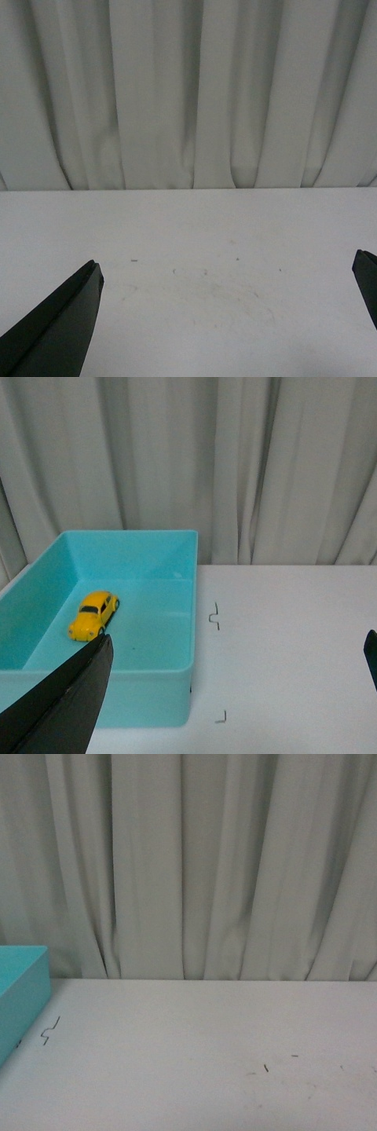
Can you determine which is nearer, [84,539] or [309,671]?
[309,671]

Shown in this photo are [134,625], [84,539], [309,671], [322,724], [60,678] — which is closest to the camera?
[60,678]

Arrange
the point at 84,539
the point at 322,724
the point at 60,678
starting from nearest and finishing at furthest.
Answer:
the point at 60,678
the point at 322,724
the point at 84,539

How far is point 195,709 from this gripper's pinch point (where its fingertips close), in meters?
0.303

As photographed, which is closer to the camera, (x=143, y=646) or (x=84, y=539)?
(x=143, y=646)

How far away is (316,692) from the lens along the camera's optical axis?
38.2cm

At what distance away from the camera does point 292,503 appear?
0.542m

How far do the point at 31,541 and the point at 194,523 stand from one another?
0.302 metres

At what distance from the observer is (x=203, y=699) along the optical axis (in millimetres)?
376

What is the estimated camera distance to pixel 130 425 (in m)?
0.499

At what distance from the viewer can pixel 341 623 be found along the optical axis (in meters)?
0.498

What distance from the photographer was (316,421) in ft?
1.541

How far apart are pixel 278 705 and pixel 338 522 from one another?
1.220 ft

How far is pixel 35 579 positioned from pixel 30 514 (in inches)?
5.87

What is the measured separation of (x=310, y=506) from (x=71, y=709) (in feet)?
1.787

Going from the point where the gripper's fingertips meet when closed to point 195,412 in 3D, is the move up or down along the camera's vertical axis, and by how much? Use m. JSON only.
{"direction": "up", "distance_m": 0.256}

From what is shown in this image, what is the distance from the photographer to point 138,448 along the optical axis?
51.3 cm

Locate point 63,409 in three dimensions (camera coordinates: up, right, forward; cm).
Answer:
(23.7, -18.9, 48.8)

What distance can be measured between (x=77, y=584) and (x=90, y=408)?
0.299m

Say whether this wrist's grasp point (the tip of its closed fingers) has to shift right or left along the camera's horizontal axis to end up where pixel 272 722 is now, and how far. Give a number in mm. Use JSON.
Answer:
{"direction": "right", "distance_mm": 82}

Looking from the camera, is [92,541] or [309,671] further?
[92,541]

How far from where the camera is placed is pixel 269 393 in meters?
0.453

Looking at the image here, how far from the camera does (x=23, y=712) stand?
0.068 meters

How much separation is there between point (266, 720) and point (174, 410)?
0.446 m

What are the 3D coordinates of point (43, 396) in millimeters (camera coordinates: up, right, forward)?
(256, -219, 487)

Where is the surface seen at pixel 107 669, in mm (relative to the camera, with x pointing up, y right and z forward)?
(-32, -25, 97)

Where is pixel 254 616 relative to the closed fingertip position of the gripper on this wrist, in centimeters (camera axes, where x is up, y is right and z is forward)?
(-6.1, 9.4, 41.2)
